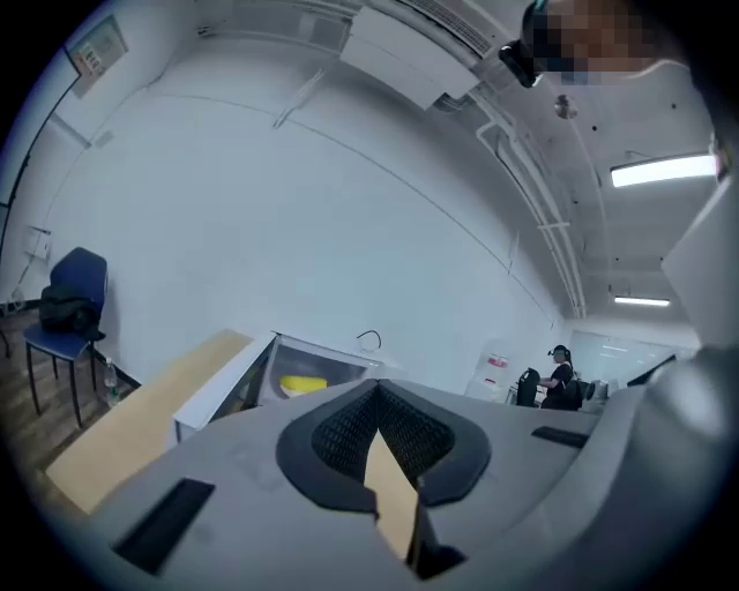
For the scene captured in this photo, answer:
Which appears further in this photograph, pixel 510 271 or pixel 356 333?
pixel 510 271

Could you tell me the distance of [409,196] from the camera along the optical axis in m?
1.117

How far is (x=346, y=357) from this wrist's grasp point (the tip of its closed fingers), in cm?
39.1

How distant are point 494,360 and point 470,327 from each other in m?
0.420

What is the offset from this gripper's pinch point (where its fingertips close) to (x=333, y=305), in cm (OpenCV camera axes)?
(-22.4, 0.8, 85.7)

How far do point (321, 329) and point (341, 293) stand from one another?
231mm

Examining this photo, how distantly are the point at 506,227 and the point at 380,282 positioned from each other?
5.633 ft

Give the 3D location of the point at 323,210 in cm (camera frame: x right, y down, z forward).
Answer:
(-26.8, -47.4, 91.1)

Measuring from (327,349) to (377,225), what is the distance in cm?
83.6

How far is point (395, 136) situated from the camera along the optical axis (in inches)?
41.38

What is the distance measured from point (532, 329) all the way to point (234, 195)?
3.624m

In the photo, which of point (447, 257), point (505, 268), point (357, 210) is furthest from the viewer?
point (505, 268)

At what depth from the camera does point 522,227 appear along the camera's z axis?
1.780 metres

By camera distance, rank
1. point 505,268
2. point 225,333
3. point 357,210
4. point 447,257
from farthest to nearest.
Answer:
1. point 505,268
2. point 447,257
3. point 357,210
4. point 225,333

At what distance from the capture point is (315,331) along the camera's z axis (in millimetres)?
939

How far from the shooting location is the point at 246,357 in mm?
230

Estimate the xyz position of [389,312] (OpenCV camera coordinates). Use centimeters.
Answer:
(11.7, 11.4, 110.5)

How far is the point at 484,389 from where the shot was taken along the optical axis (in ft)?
4.323

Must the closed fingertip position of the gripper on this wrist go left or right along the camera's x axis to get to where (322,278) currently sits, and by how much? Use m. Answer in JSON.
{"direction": "left", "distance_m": 0.276}

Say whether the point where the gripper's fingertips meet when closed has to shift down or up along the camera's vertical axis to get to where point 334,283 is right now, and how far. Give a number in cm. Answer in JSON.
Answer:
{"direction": "up", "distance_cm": 11.6}

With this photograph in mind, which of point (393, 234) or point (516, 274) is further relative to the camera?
point (516, 274)

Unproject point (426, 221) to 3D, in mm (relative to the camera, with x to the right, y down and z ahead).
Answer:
(401, -535, 1182)

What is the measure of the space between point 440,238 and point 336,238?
2.573 feet

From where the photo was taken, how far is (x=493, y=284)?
5.066ft

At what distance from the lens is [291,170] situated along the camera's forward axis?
820 mm

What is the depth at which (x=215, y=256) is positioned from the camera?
27.97 inches

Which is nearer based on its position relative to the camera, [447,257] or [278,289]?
[278,289]
